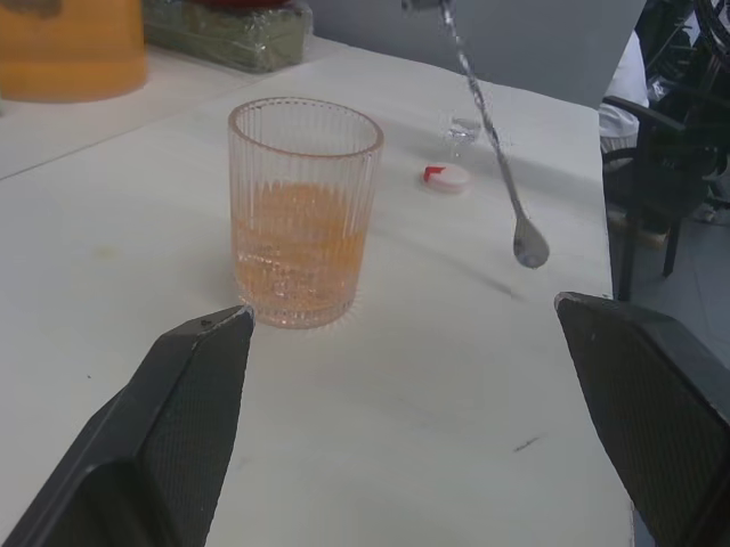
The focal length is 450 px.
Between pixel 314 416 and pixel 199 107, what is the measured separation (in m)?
0.37

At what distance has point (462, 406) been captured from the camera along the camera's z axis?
0.21m

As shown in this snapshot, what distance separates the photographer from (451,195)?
37.3 centimetres

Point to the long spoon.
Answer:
(502, 149)

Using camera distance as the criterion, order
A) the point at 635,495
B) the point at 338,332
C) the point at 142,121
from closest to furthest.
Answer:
the point at 635,495, the point at 338,332, the point at 142,121

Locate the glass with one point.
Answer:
(305, 210)

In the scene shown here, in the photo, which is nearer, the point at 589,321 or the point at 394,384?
the point at 589,321

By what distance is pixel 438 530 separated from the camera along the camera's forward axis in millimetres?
160

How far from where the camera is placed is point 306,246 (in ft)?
0.65

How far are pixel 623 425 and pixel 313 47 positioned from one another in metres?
0.71

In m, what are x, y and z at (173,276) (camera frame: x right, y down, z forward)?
(-0.104, 0.003, 0.249)

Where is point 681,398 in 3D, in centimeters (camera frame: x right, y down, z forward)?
(4.5, 1.8, 6.3)

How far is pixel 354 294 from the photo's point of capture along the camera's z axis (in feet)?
0.79

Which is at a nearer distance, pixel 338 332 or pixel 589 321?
pixel 589 321

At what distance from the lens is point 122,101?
43.0 cm

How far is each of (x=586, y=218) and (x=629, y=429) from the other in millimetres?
342

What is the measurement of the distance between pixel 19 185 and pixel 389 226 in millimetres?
249

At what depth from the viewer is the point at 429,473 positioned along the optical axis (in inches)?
7.00

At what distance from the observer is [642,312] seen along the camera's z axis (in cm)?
8.0
